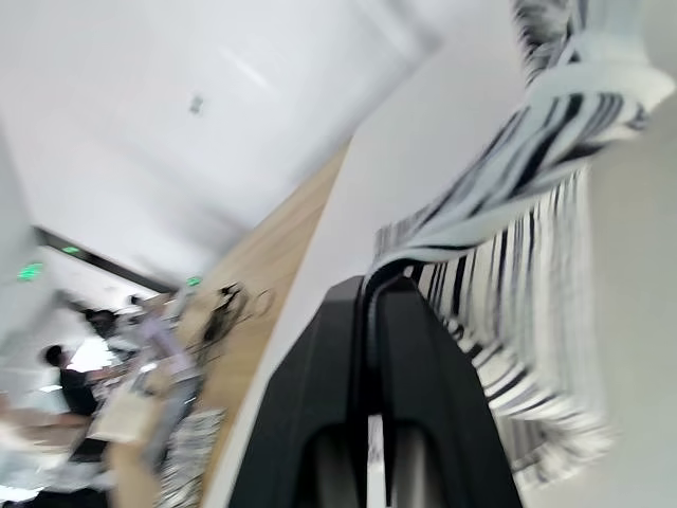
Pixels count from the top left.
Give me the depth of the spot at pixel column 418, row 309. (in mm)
around 71 millimeters
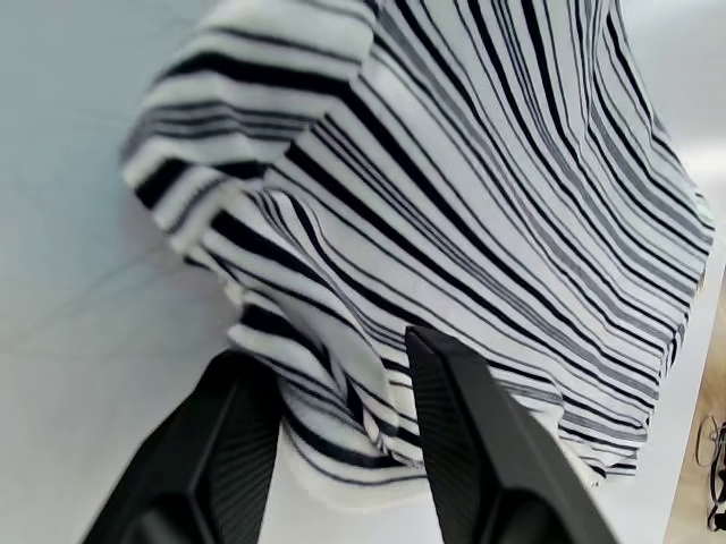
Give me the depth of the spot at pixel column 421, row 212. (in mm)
around 115 millimeters
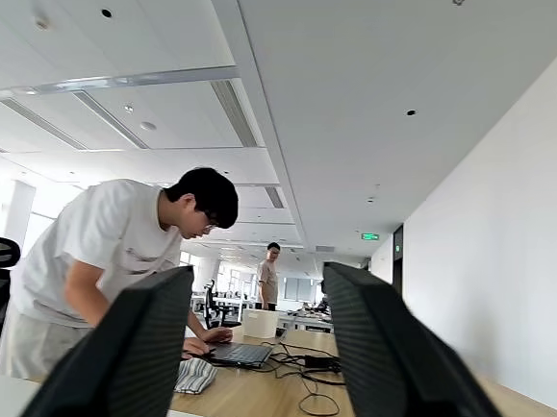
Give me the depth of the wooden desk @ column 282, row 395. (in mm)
around 553 millimeters
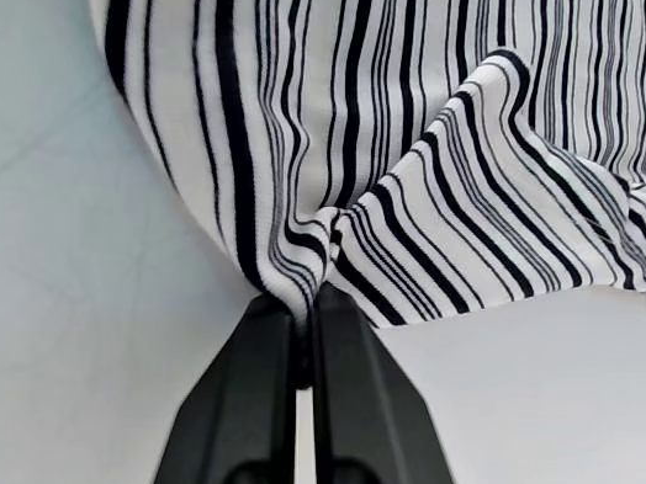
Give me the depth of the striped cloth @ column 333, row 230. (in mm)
around 97 millimeters
